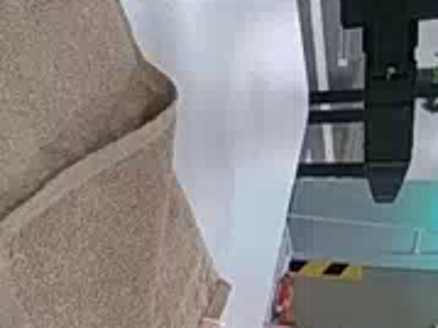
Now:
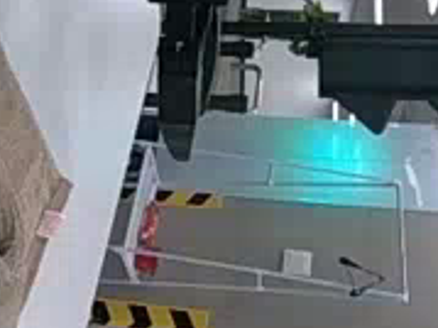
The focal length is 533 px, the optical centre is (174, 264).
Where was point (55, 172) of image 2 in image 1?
[212, 273]
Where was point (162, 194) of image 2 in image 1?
[296, 265]
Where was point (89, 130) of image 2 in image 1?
[244, 223]
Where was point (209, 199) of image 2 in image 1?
[347, 269]
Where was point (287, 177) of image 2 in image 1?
[436, 245]
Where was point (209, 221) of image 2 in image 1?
[349, 294]
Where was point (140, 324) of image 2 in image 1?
out of view
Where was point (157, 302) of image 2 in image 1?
out of view
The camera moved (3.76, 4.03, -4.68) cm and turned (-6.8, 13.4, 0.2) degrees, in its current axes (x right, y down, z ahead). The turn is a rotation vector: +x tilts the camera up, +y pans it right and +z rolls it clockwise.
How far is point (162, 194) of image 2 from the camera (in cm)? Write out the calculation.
In image 1: (296, 265)
Lens distortion: small
Without the rotation = (296, 265) rotated by (6.8, -13.4, -0.2) degrees = (169, 202)
Shift in y = 202 - 194 = 8 px, too small to triangulate
Depth by eye ≈ 262.2 cm
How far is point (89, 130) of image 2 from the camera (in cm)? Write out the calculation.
In image 1: (244, 223)
Lens distortion: small
Without the rotation = (244, 223) rotated by (6.8, -13.4, -0.2) degrees = (118, 158)
Shift in x = 118 - 89 = 29 px
Pixels from centre = 118 - 174 = -56 px
Depth = (focal length * move right - pixels from centre * move ahead) / shift = (533 * 3.76 - (-56) * (-4.68)) / 29 = (2004.08 - 262.08) / 29 = 1742 / 29 = 60.1 cm
